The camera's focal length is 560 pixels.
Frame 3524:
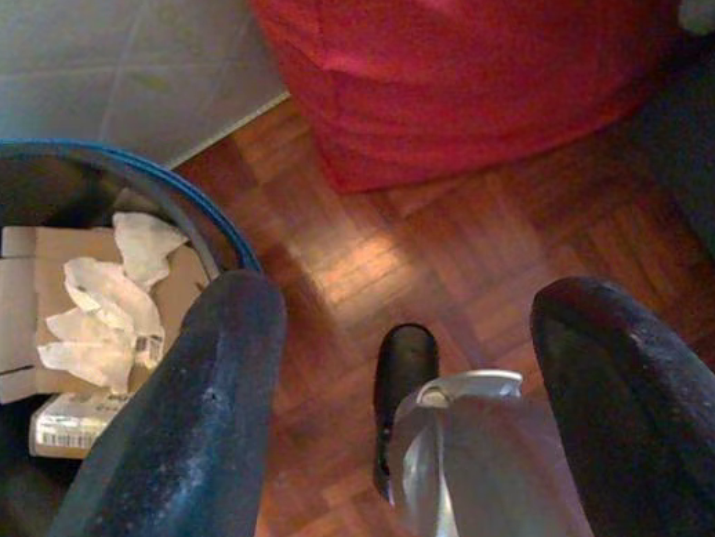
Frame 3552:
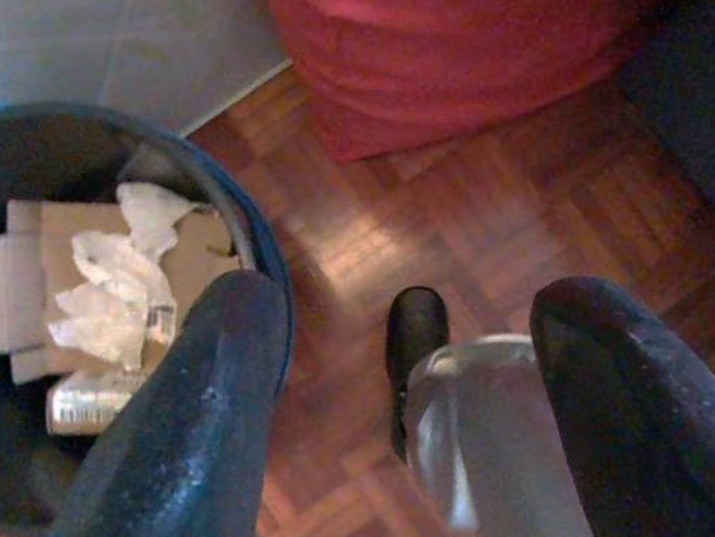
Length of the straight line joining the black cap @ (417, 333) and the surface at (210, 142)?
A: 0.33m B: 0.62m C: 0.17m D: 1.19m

A: 0.33m

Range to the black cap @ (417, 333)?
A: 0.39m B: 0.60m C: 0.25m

B: 0.60m

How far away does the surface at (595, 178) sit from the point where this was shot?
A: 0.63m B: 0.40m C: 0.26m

A: 0.63m

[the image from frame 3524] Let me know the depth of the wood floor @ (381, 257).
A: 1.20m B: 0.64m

B: 0.64m

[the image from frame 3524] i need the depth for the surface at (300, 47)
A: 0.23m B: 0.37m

B: 0.37m

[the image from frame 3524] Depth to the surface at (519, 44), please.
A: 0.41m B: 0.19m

A: 0.41m

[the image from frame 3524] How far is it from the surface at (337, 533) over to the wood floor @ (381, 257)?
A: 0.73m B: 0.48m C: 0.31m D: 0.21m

C: 0.31m

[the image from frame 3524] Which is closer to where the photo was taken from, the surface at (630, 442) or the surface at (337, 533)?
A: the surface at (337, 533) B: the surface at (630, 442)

B: the surface at (630, 442)

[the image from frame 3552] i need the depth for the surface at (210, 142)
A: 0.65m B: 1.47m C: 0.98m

A: 0.65m

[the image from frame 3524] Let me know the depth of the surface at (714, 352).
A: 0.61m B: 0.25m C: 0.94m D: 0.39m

A: 0.61m

